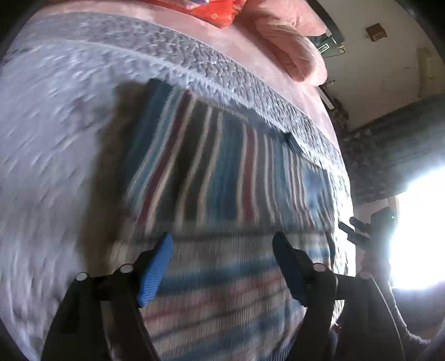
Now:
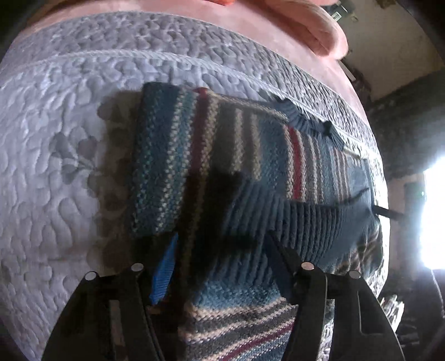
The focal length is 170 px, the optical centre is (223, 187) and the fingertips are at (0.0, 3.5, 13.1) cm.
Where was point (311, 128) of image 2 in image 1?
[270, 133]
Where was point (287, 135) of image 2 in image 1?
[245, 133]
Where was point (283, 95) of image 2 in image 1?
[250, 106]
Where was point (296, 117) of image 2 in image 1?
[257, 120]
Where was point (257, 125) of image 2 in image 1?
[221, 120]
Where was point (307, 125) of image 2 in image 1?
[266, 130]
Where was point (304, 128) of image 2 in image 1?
[264, 130]
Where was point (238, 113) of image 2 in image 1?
[209, 110]
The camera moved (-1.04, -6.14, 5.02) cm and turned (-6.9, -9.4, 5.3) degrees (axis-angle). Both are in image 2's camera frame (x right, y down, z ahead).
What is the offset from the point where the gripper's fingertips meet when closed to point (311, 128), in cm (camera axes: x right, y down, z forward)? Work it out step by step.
In image 1: (270, 133)
Lens distortion: too large to triangulate
Estimated depth ~ 23.5 cm
Right of the camera ~ 14.1 cm
Down from the camera ~ -9.5 cm
Offset = (right, down, depth) - fingertips = (14.1, -9.5, 23.5) - (0.0, 3.5, 13.1) = (14.1, -13.0, 10.4) cm
Between the fingers? no
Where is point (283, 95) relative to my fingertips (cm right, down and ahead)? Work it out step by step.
In image 1: (250, 106)
Lens distortion: too large to triangulate
Estimated depth ~ 24.0 cm
Right of the camera ~ 9.9 cm
Down from the camera ~ -15.2 cm
Offset = (right, down, depth) - fingertips = (9.9, -15.2, 24.0) - (0.0, 3.5, 13.1) = (9.9, -18.7, 10.9) cm
Between the fingers? no
